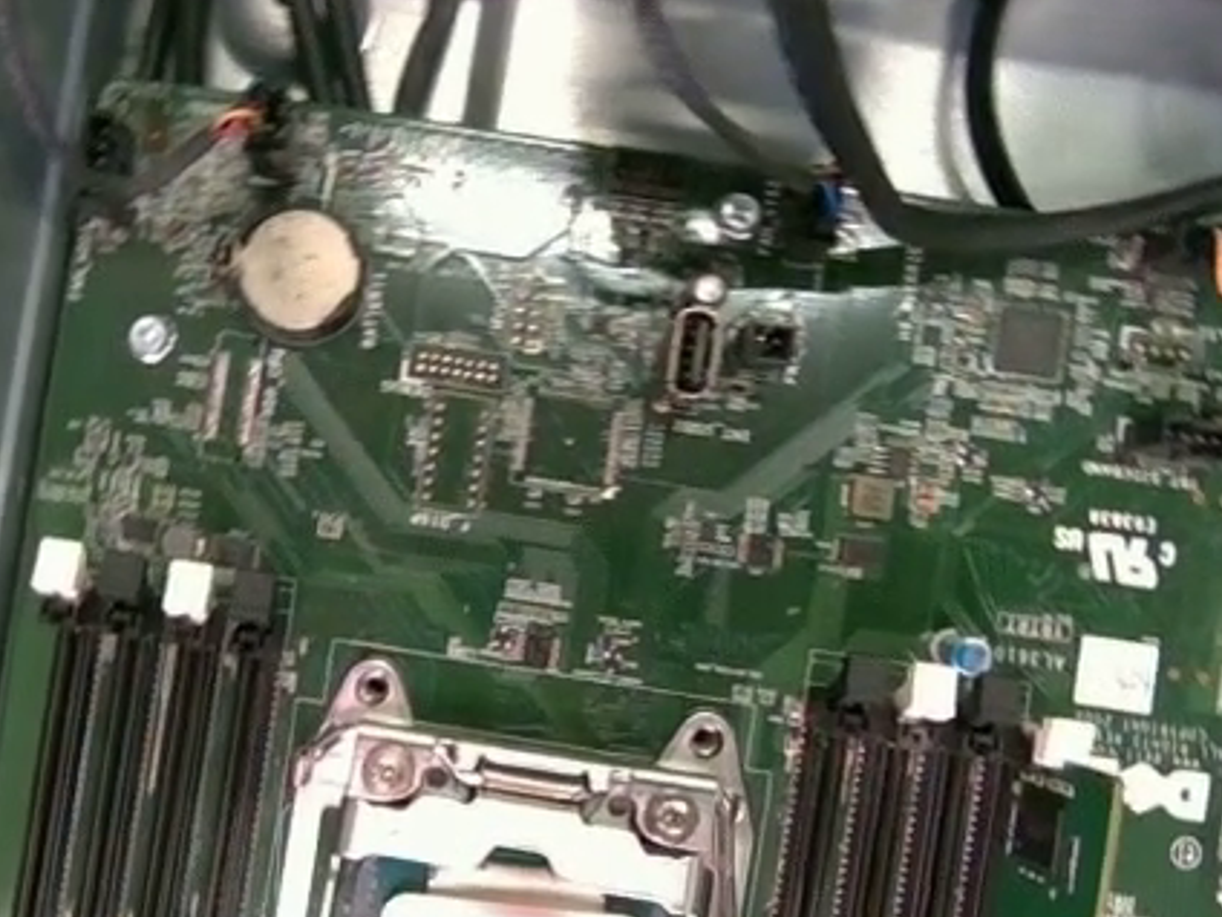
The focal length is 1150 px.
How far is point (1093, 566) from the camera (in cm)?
19.0
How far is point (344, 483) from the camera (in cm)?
19.2
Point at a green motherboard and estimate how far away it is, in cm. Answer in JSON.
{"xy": [612, 445], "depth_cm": 19.2}
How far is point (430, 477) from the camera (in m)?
0.192
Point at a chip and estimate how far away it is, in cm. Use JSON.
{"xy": [1027, 333], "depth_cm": 19.2}
